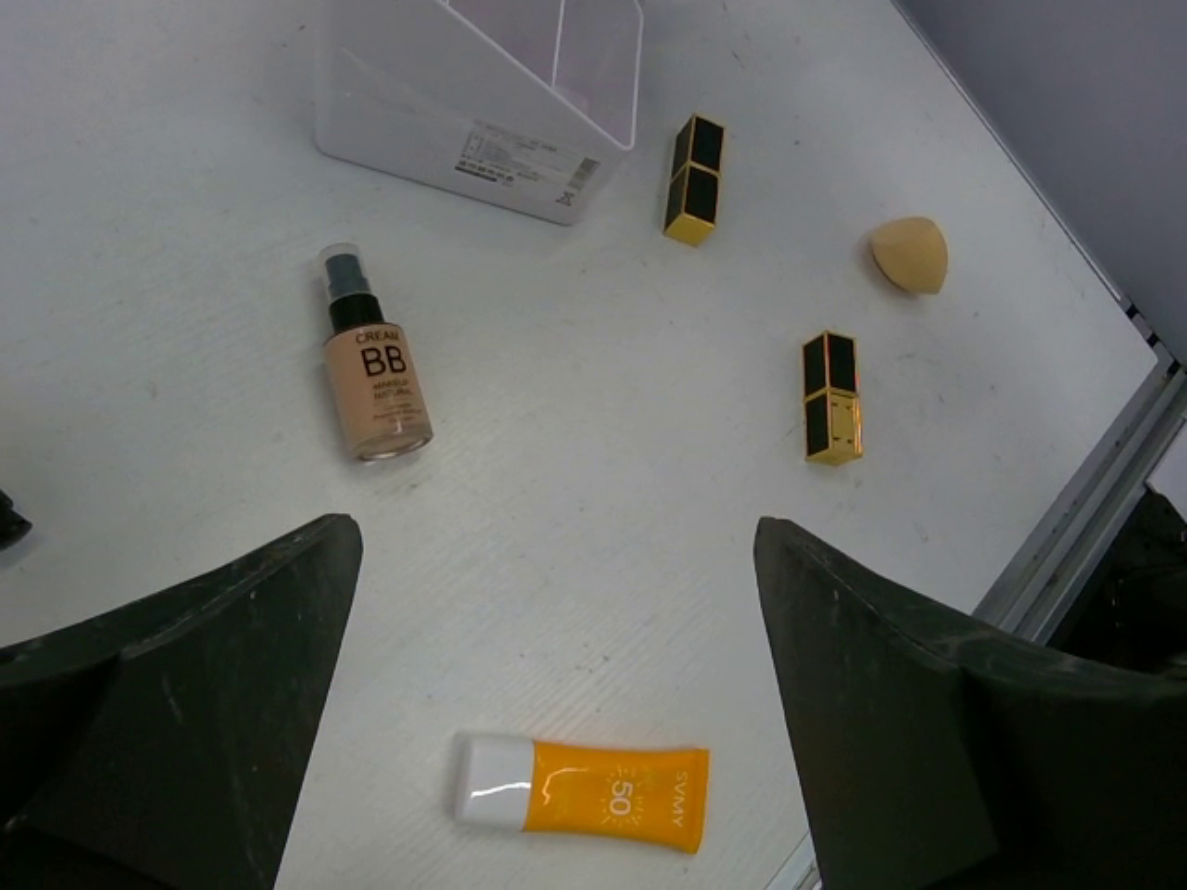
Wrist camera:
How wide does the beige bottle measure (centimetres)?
3.4 centimeters
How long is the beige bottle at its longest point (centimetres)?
10.2 centimeters
